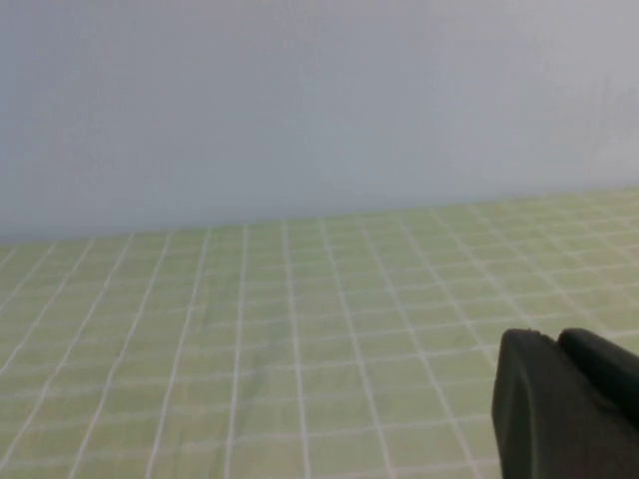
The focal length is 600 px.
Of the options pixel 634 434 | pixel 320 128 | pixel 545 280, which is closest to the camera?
pixel 634 434

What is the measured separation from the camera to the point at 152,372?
0.470 m

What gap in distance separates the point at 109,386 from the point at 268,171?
0.362 meters

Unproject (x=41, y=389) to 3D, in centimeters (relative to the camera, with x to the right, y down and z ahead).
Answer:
(-20.7, 10.7, 46.0)

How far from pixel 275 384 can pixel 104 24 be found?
1.462ft

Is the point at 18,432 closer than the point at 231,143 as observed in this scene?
Yes

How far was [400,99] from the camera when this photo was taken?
0.722 metres

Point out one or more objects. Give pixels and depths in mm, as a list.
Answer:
- pale wall (301, 100): 711 mm

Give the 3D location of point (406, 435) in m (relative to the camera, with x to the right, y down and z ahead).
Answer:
(0.057, 0.117, 0.375)

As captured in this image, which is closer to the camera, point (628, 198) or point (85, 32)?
point (85, 32)

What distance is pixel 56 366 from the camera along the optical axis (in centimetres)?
48.9

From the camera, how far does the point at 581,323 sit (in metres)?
0.476

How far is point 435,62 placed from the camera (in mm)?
708

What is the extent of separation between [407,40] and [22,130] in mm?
451

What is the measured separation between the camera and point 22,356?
1.670ft

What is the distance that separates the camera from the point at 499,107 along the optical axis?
737 mm

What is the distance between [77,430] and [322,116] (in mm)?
453

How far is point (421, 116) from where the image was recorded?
28.88 inches
